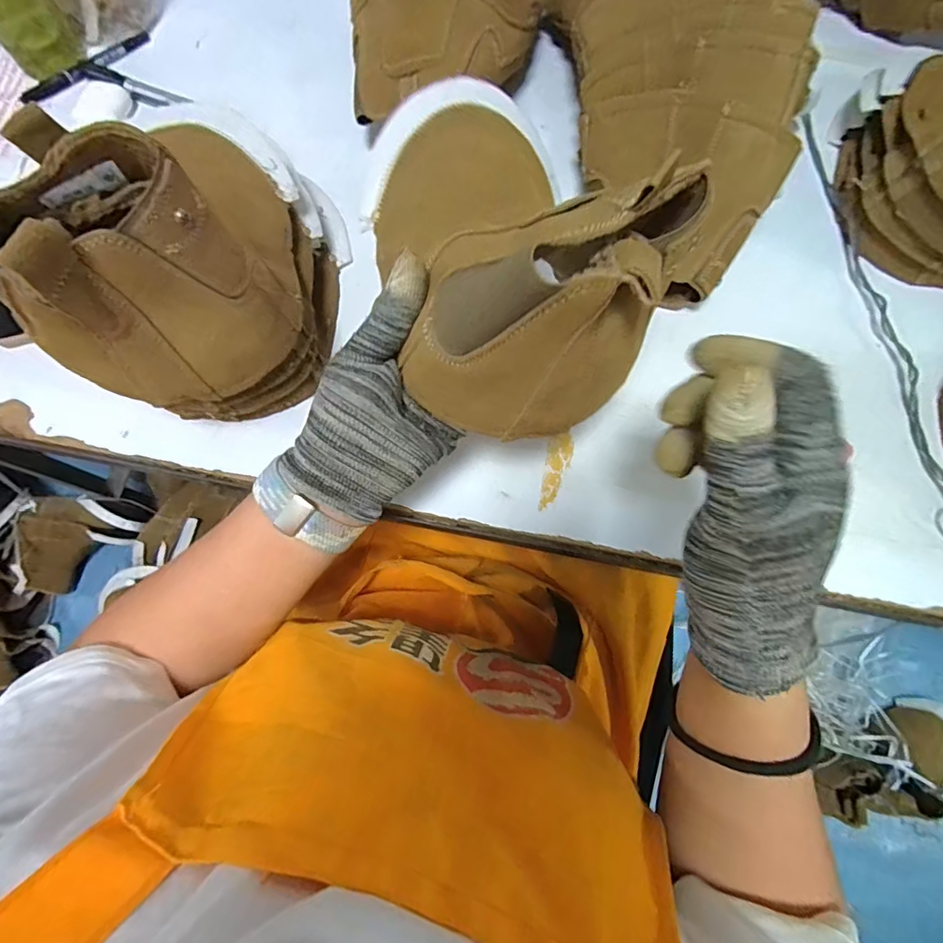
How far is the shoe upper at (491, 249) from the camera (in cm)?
30.1
